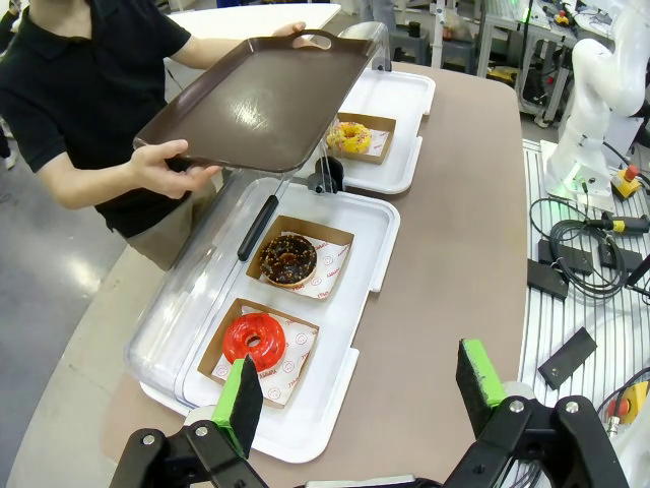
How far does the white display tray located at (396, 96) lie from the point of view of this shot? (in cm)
87.7

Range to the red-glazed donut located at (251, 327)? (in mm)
520

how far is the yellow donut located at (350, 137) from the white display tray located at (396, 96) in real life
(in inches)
9.2

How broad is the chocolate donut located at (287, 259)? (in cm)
9.2

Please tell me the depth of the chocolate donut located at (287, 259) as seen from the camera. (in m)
0.592

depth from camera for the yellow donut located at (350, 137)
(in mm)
758

